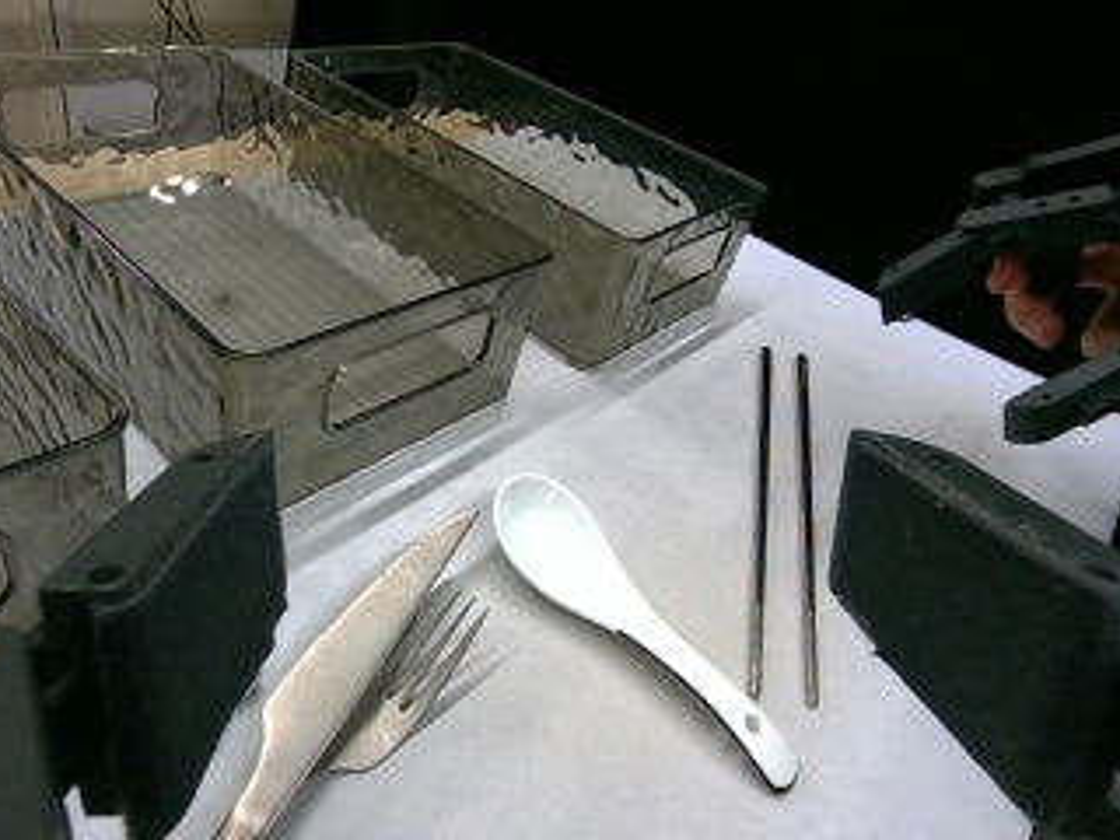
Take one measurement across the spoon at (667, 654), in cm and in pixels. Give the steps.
Physical span ≈ 13.4 cm
Edges: (502, 489), (794, 781)
Span in pixels = √((794 − 502)² + (781 − 489)²) = 413 px
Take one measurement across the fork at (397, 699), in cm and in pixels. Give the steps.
Physical span ≈ 6.2 cm
Edges: (351, 770), (455, 612)
Span in pixels = √((455 − 351)² + (770 − 612)²) = 189 px
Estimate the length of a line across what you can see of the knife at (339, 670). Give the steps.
Physical span ≈ 1.9 cm
Edges: (310, 650), (365, 688)
Span in pixels = √((365 − 310)² + (688 − 650)²) = 67 px
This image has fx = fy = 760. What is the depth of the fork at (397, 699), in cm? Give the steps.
Distance from the camera = focal length × physical span / span in pixels = 760 × 6.2 / 189 = 24.9 cm
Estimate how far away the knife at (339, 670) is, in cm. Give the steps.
Distance from the camera = focal length × physical span / span in pixels = 760 × 1.9 / 67 = 21.6 cm
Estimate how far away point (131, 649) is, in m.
0.062
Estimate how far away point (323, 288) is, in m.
0.398
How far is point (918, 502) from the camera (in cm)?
8.2
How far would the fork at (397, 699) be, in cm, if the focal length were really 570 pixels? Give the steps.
Distance from the camera = focal length × physical span / span in pixels = 570 × 6.2 / 189 = 18.7 cm
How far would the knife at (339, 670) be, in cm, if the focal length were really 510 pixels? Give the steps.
Distance from the camera = focal length × physical span / span in pixels = 510 × 1.9 / 67 = 14.5 cm
